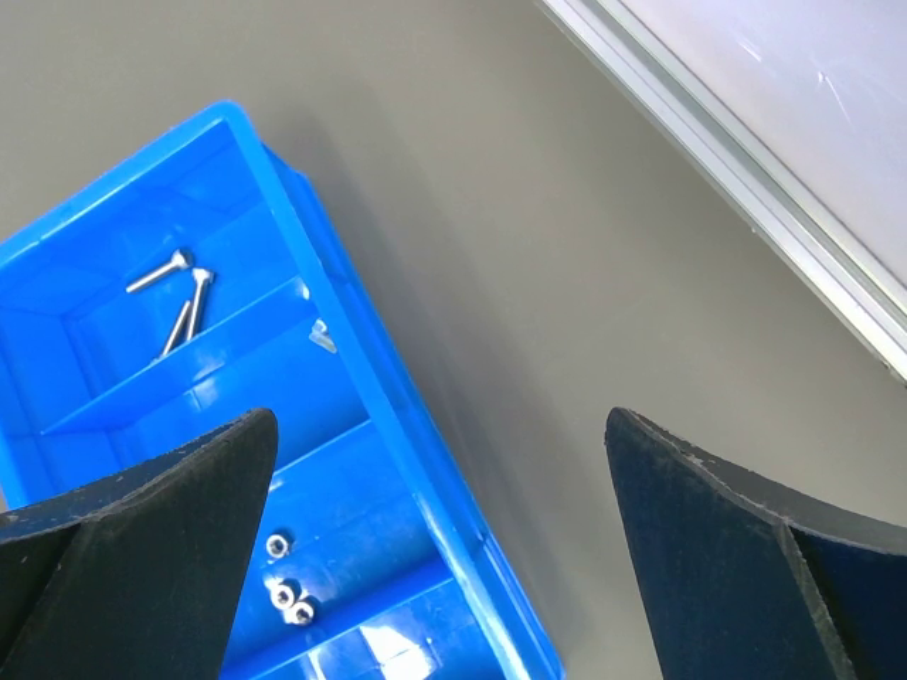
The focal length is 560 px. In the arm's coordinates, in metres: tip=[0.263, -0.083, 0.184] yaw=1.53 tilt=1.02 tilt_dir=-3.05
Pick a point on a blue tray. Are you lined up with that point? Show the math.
Blue tray: pixel (398, 558)
Going straight down, the gripper lands at: (505, 421)
Offset right in the image ≈ -0.061 m
Offset up in the image ≈ -0.079 m
Image right, in the arm's axes = (cos(yaw), sin(yaw)) = (cos(1.53), sin(1.53)) = (0.041, 0.999)
Image up, in the arm's axes = (-sin(yaw), cos(yaw)) = (-0.999, 0.041)
Move = offset right × image right + offset up × image up = -0.061 × (0.041, 0.999) + (-0.079) × (-0.999, 0.041) = (0.076, -0.064) m
New position = tip + move = (0.263, -0.083) + (0.076, -0.064) = (0.339, -0.147) m
Length of the move = √(0.076² + (-0.064)²) = 0.099 m
Lined up (within 0.02 m)? 0.099 ≥ 0.02, so no
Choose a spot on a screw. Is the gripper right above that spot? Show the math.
Screw: pixel (180, 261)
Going straight down, the gripper lands at: (505, 421)
Offset right in the image ≈ -0.202 m
Offset up in the image ≈ 0.098 m
Image right, in the arm's axes = (cos(yaw), sin(yaw)) = (cos(1.53), sin(1.53)) = (0.041, 0.999)
Image up, in the arm's axes = (-sin(yaw), cos(yaw)) = (-0.999, 0.041)
Move = offset right × image right + offset up × image up = -0.202 × (0.041, 0.999) + 0.098 × (-0.999, 0.041) = (-0.106, -0.198) m
New position = tip + move = (0.263, -0.083) + (-0.106, -0.198) = (0.157, -0.281) m
Length of the move = √((-0.106)² + (-0.198)²) = 0.225 m
Lined up (within 0.02 m)? 0.225 ≥ 0.02, so no
